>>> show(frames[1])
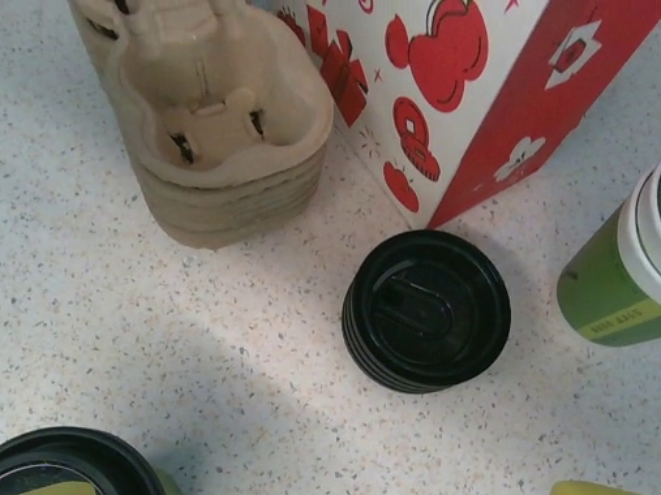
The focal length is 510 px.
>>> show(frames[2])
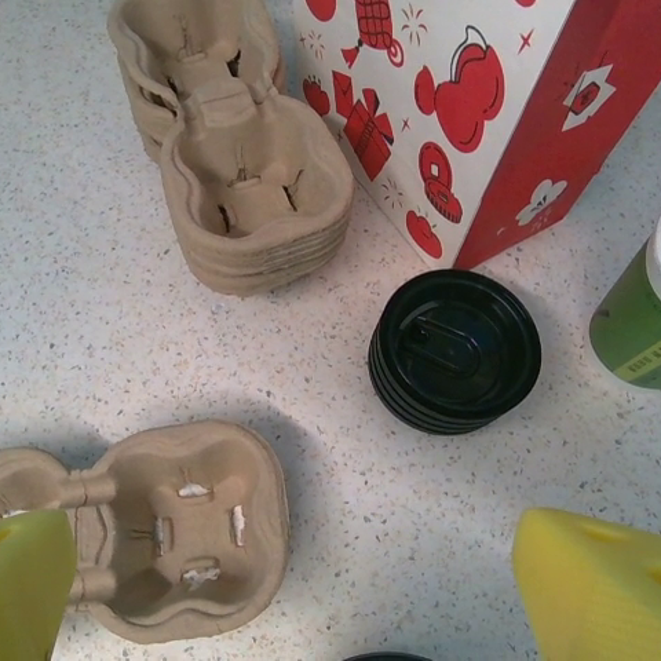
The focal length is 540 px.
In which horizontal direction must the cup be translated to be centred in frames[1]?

left

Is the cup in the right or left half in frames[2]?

right

